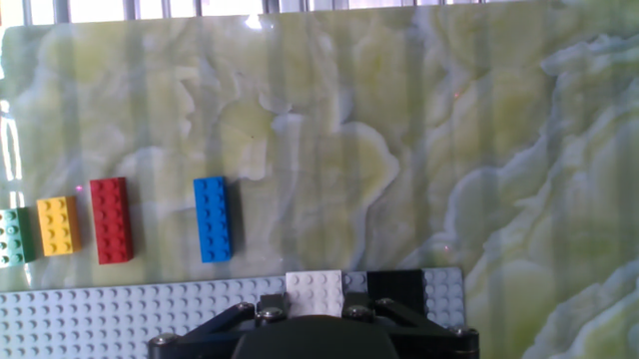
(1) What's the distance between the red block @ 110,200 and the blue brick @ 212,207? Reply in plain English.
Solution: Somewhere around 2.2 inches.
